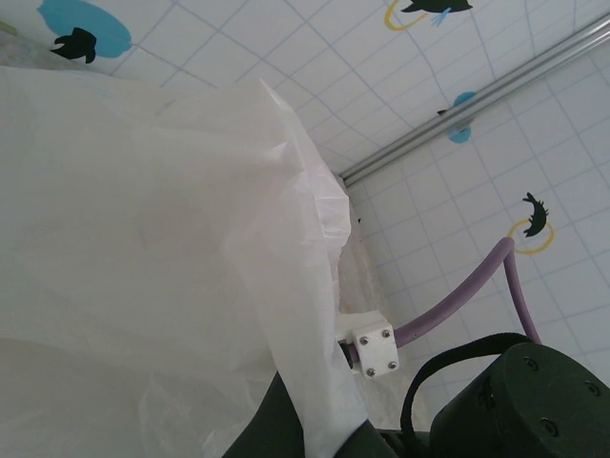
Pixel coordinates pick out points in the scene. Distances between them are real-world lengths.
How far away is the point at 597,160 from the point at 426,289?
1.280 feet

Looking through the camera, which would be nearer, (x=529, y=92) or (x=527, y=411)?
(x=527, y=411)

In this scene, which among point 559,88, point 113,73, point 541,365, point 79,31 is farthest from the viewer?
point 559,88

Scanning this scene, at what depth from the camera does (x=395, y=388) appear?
652 mm

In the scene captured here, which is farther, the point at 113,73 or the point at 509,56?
the point at 509,56

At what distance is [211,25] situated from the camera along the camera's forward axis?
44.2 cm

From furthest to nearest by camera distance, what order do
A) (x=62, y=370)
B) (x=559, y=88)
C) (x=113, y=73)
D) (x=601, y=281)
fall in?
(x=559, y=88) → (x=601, y=281) → (x=113, y=73) → (x=62, y=370)

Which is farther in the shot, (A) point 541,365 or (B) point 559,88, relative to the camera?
(B) point 559,88

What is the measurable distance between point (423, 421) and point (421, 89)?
0.620 m

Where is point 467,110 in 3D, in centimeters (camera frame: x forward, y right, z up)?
(77.1, 34.0, 25.0)

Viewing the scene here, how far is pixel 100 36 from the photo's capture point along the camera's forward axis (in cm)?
41.3

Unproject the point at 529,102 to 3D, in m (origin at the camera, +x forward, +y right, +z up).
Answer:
(0.731, 0.446, 0.253)

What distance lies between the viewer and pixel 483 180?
76.5cm

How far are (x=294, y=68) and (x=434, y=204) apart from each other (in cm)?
44.1

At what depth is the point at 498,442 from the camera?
0.137m

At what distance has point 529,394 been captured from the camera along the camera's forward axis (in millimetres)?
139

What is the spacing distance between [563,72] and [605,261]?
36.1cm

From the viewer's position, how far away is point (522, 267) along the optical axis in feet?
2.326

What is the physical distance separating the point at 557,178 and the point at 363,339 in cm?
72.7

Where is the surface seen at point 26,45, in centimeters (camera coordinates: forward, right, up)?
(37.0, -27.8, 18.5)

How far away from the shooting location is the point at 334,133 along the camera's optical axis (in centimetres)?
74.5

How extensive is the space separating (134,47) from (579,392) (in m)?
0.510

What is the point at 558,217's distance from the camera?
68.6cm
